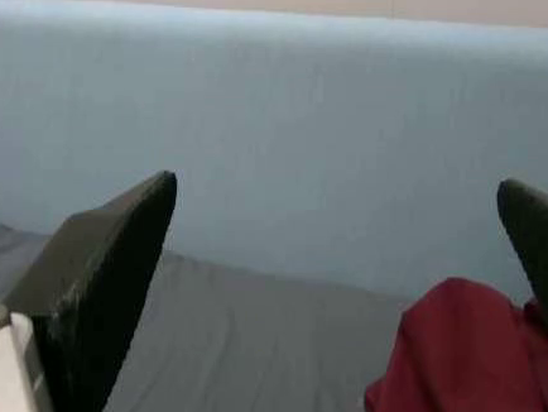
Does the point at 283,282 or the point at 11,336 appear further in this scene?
the point at 283,282

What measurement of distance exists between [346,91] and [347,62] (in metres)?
0.035

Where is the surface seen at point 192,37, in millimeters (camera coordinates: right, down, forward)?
(-139, -217, 708)

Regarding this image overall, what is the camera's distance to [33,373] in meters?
0.075

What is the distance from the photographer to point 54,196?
2.633 feet

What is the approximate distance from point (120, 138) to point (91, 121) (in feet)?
0.201

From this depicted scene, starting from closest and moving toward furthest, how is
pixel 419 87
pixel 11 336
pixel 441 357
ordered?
pixel 11 336 < pixel 441 357 < pixel 419 87

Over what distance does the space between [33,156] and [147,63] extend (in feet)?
0.887

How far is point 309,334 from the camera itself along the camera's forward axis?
1.866ft

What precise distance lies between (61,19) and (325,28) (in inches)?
18.98

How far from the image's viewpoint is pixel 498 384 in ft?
1.245

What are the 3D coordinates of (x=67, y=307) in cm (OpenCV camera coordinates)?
(-3.8, 1.4, 7.9)

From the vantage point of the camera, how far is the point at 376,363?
52.5 cm

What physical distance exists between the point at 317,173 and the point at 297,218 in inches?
2.66

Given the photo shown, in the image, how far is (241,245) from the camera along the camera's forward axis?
0.732 meters

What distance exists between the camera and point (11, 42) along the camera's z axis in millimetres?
783

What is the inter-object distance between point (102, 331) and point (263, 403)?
0.407 metres

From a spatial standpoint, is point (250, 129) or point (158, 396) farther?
point (250, 129)

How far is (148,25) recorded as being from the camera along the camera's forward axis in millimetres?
727

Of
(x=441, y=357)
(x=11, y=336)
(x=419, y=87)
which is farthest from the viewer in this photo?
(x=419, y=87)

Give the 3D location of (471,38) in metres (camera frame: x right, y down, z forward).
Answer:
(0.315, -0.199, 0.623)

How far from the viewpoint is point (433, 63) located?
62.7 cm

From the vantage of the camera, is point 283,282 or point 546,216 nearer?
point 546,216
